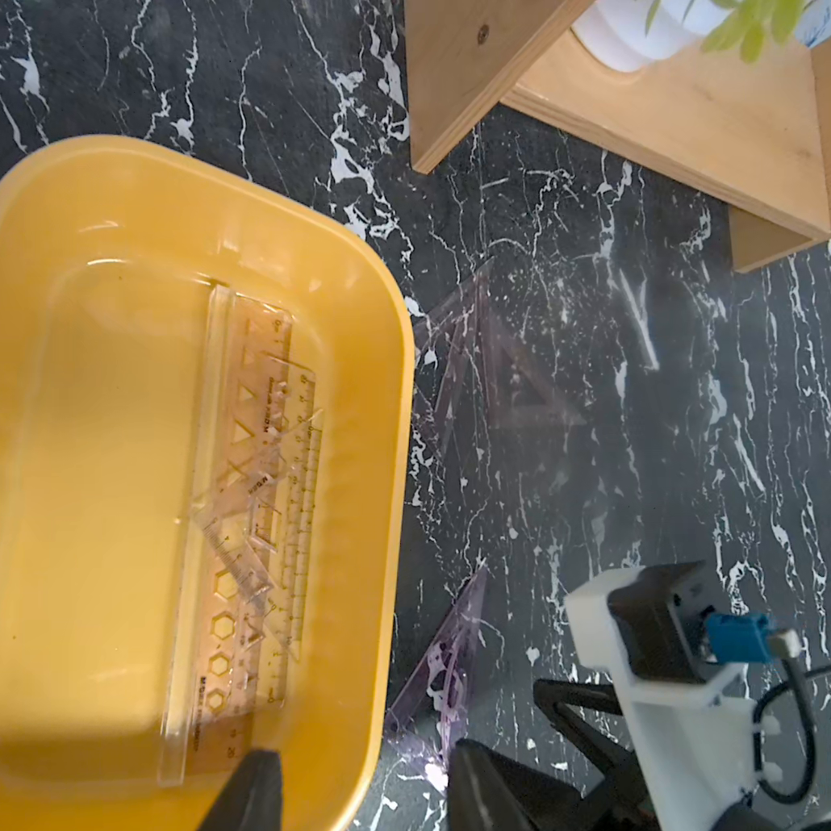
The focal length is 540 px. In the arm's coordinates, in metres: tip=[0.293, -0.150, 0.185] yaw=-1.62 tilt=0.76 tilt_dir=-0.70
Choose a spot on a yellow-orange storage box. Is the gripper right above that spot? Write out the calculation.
Yellow-orange storage box: at (81, 504)
Spot straight below the gripper: (181, 633)
Error right in the picture ≈ -0.042 m
Error up in the picture ≈ 0.053 m
Picture right, in the arm's axes = (cos(yaw), sin(yaw)) = (cos(-1.62), sin(-1.62)) = (-0.049, -0.999)
Picture up, in the arm's axes = (-sin(yaw), cos(yaw)) = (0.999, -0.049)
Move = error right · picture right + error up · picture up = -0.042 · (-0.049, -0.999) + 0.053 · (0.999, -0.049) = (0.055, 0.039) m
New position = tip + move = (0.293, -0.150) + (0.055, 0.039) = (0.348, -0.111) m
Length of the move = √(0.055² + 0.039²) = 0.067 m
Lined up (within 0.02 m)? 0.067 ≥ 0.02, so no
